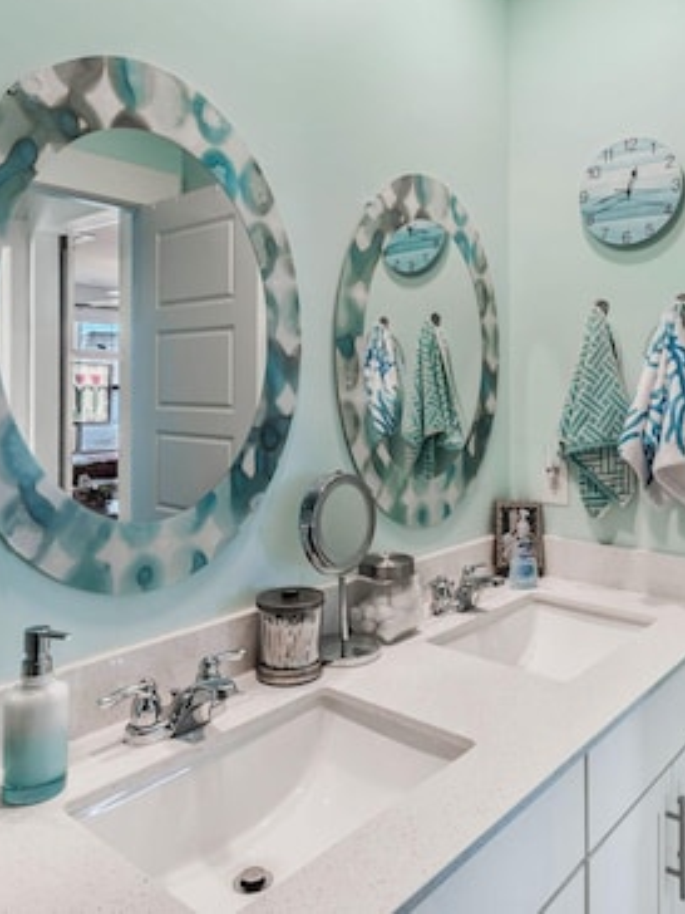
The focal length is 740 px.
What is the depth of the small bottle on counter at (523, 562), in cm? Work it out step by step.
Edge pixels: (523, 540), (523, 589)
Real size ≈ 12.3 cm
Apparent size = 589 - 540 = 49 px
Depth = focal length · real size / apparent size = 740 · 12.3 / 49 = 185.8 cm
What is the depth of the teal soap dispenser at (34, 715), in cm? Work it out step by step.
Edge pixels: (38, 625), (32, 805)
Real size ≈ 22.7 cm
Apparent size = √((38 - 32)² + (805 - 625)²) = 180 px
Depth = focal length · real size / apparent size = 740 · 22.7 / 180 = 93.3 cm
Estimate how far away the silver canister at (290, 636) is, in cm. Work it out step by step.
Edge pixels: (290, 586), (290, 686)
Real size ≈ 17.4 cm
Apparent size = 686 - 586 = 100 px
Depth = focal length · real size / apparent size = 740 · 17.4 / 100 = 128.8 cm
